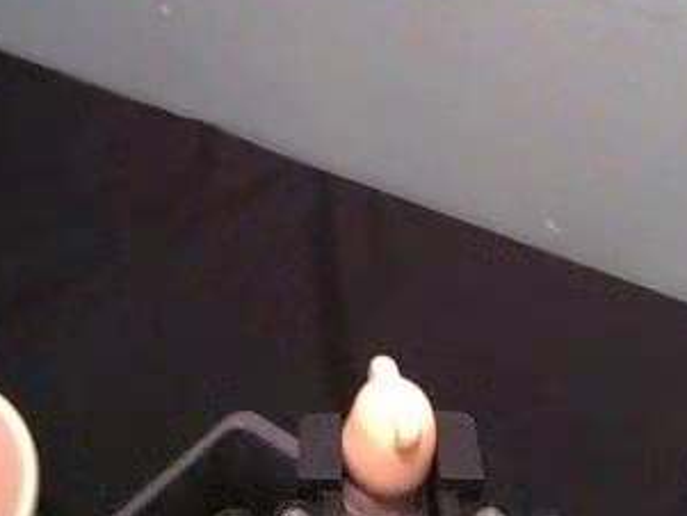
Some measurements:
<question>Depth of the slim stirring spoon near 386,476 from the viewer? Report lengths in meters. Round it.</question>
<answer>0.15 m, roughly.</answer>
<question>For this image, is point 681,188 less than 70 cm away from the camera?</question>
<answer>yep</answer>
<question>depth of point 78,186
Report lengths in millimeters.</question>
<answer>Around 544 mm.</answer>
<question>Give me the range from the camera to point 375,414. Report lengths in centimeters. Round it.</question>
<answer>Roughly 15 cm from the viewpoint.</answer>
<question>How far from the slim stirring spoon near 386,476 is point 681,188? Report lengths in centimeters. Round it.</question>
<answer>About 33 cm.</answer>
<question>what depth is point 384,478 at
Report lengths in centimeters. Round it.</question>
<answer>Approximately 15 cm.</answer>
